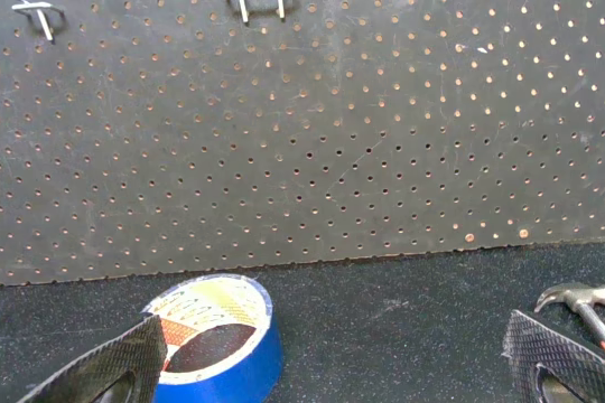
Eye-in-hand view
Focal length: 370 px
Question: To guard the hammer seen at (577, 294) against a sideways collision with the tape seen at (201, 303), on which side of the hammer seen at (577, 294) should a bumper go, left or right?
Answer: Left.

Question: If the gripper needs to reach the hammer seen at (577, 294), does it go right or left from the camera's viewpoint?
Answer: Right.

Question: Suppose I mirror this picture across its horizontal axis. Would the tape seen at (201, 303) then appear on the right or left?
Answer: Left.

